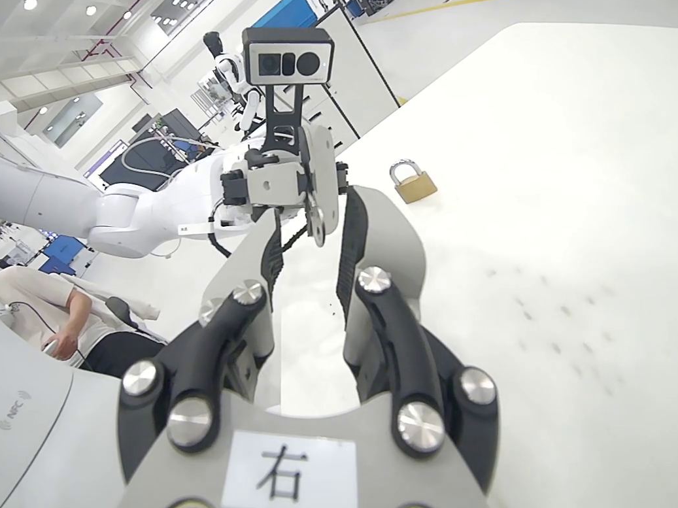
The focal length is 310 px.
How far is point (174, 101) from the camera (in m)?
5.831
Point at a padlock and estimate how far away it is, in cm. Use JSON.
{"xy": [418, 186], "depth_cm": 40.0}
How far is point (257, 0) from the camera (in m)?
5.582
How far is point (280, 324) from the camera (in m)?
0.433
